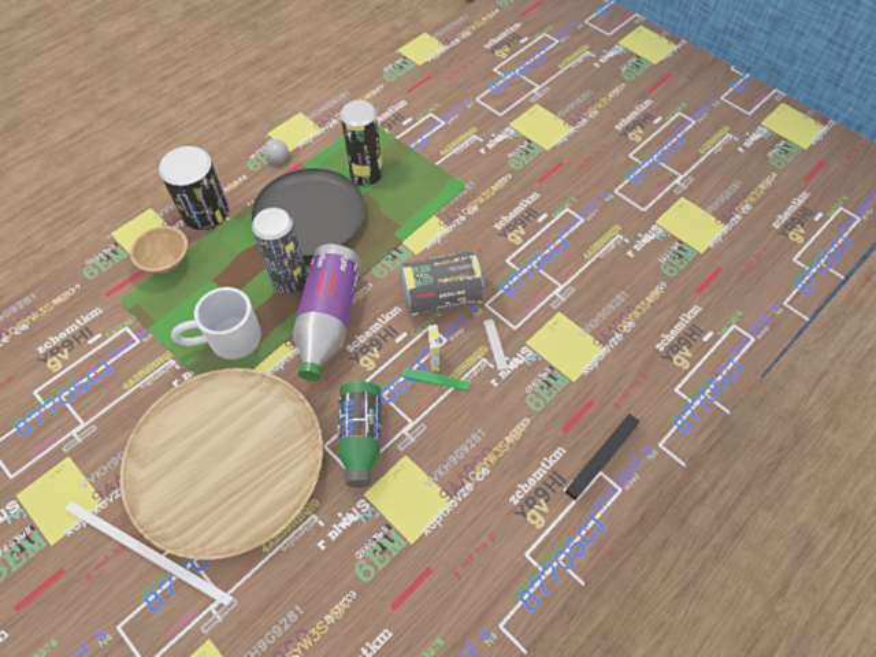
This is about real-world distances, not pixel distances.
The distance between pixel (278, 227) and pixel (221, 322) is 175 millimetres.
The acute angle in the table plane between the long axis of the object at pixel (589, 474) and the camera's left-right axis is 48°.
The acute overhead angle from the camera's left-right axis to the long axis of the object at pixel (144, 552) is 27°.
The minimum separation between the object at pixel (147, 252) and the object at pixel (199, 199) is 28 millimetres.
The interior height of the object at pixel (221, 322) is 66 millimetres.
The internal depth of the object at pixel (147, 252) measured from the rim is 35 millimetres.
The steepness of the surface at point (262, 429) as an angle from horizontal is 0°.
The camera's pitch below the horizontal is 59°.
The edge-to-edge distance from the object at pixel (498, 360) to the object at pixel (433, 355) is 74 millimetres.
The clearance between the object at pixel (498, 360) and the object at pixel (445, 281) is 26 millimetres.
